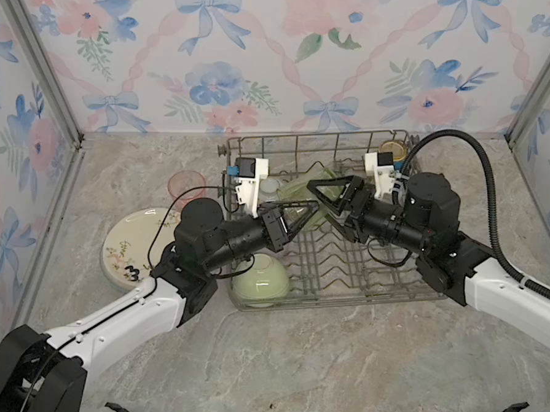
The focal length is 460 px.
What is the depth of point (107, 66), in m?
1.103
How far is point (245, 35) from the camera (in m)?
1.043
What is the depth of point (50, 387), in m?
0.424
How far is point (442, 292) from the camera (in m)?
0.610
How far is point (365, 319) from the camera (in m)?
0.910
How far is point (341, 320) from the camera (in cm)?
91.0
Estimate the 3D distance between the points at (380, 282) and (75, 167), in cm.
80.3
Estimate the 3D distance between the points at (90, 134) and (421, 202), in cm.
95.7
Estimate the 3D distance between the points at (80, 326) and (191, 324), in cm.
43.3
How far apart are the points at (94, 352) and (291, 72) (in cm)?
82.3
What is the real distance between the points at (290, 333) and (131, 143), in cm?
65.1
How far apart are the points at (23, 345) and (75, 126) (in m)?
0.889
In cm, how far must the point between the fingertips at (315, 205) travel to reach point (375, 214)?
9.6
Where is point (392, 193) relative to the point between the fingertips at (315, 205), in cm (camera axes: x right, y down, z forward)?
12.1, -1.9, -0.6
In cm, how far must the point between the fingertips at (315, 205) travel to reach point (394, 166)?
14.1
